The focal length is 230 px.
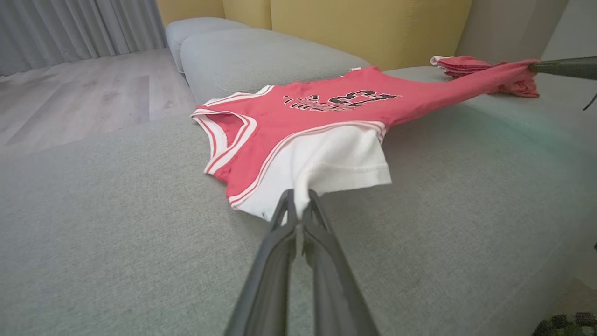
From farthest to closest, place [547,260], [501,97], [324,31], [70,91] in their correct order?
[70,91]
[324,31]
[501,97]
[547,260]

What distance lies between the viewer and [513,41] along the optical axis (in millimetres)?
688

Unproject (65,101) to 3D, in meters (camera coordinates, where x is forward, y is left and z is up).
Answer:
(1.505, 1.621, 0.530)

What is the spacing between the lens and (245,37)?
1.064 metres

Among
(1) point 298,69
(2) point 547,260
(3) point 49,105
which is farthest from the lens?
(3) point 49,105

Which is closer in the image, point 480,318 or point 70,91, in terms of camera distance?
point 480,318

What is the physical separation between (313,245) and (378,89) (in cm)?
38.7

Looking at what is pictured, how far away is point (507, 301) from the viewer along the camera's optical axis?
164 mm

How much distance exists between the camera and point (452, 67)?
45.7cm

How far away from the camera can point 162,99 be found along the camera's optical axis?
1471 millimetres

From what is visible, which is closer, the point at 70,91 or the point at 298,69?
the point at 298,69

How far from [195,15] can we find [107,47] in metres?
1.383

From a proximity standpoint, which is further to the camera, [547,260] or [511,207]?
[511,207]

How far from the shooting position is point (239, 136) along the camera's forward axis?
26.6 centimetres

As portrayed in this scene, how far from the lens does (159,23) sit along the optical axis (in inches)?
107.78

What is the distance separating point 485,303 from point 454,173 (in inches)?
5.41

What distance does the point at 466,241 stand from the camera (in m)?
0.195

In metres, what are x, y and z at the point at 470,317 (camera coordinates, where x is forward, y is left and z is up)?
(0.156, -0.123, -0.100)

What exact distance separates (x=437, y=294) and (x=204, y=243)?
0.183 meters

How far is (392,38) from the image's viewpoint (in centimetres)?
73.7

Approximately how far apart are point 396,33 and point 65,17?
3.553m

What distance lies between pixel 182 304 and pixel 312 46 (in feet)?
3.179

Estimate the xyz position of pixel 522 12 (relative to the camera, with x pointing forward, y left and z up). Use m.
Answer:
(0.645, -0.683, 0.503)
